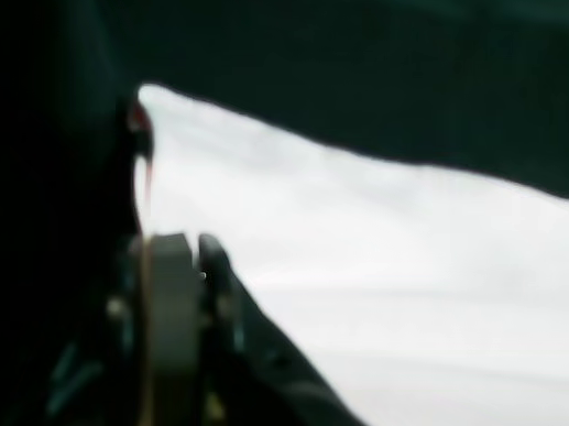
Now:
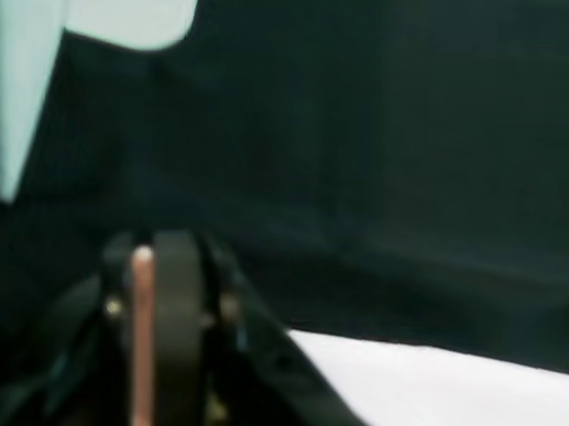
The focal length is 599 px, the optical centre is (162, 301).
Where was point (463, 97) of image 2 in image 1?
out of view
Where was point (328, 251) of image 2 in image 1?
[463, 11]
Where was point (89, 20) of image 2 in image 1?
out of view
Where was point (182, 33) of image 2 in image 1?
out of view
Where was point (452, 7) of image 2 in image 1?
out of view
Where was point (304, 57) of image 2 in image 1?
out of view
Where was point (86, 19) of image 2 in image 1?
out of view
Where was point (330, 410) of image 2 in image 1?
on the gripper
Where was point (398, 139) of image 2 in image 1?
out of view
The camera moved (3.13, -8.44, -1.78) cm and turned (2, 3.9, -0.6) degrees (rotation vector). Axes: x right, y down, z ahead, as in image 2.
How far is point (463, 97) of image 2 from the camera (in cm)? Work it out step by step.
Match in image 1: out of view, so can't triangulate
Depth by eye ≈ 31.6 cm
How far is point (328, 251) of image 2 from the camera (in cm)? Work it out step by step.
Match in image 1: (463, 11)
Lens distortion: small
With the camera's turn undone = (463, 11) rotated by (-2, -3.9, 0.6) degrees = (412, 48)
Shift in y = 48 - 251 = -203 px
Pixels from centre = 48 - 301 = -253 px
Depth = (focal length · move down - pixels from centre · move ahead) / shift = (599 · (-8.44) - (-253) · (-1.78)) / (-203) = (-5055.56 - 450.34) / (-203) = -5505.9 / (-203) = 27.1 cm
